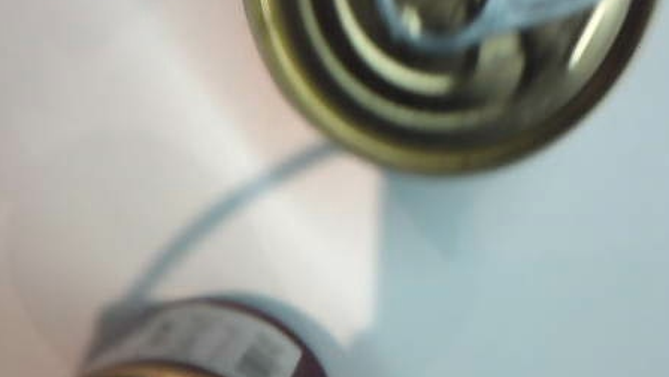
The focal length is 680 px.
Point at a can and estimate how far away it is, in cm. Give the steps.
Position in the image: (438, 51)
Edges: (253, 32), (642, 32)
Size in the image = 642 - 253 = 389 px
Physical size ~ 5.2 cm
Distance = focal length * physical size / size in the image = 680 * 5.2 / 389 = 9.1 cm
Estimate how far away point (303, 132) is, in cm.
13.2
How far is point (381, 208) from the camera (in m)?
0.135
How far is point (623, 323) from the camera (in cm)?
13.6
